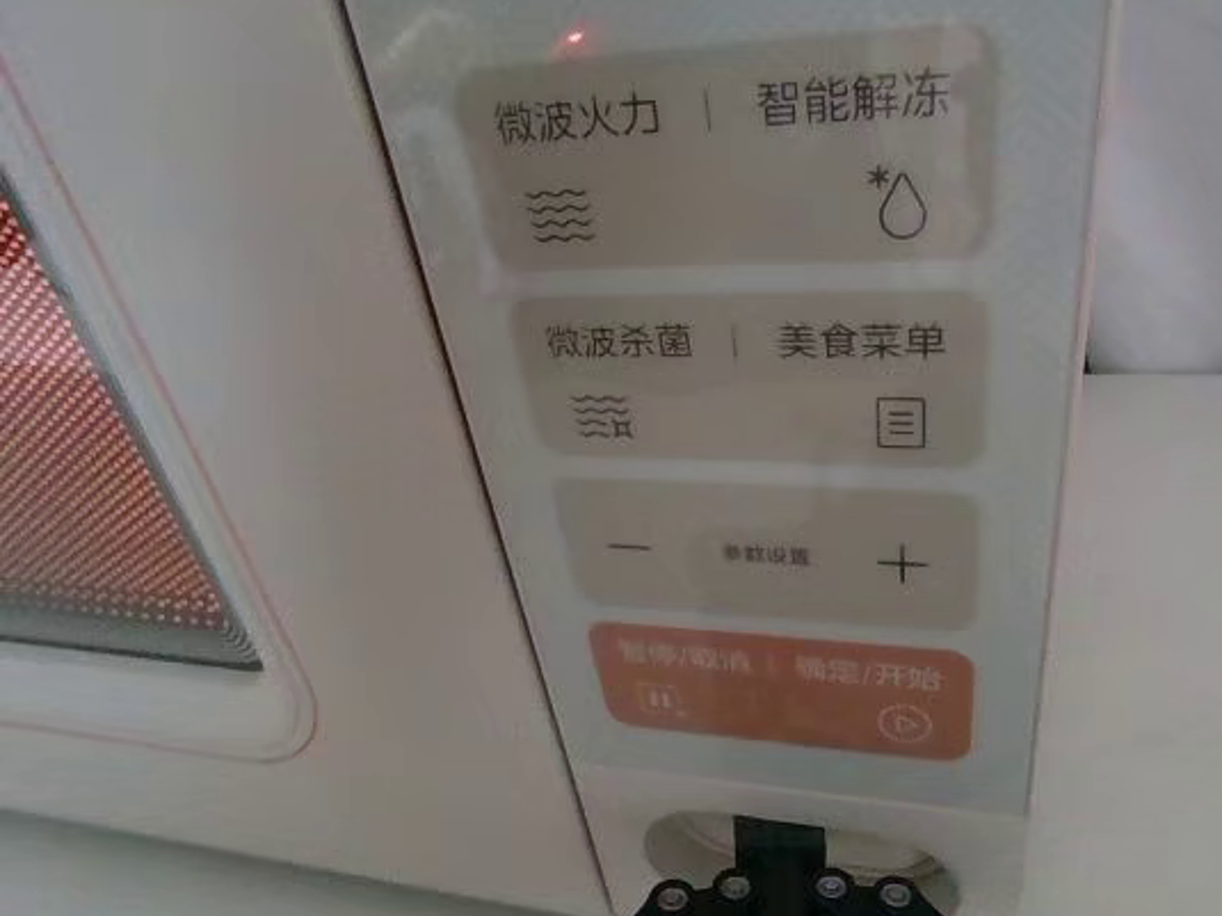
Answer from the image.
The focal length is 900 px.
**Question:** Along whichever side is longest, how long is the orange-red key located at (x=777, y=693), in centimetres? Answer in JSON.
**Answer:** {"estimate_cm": 6}

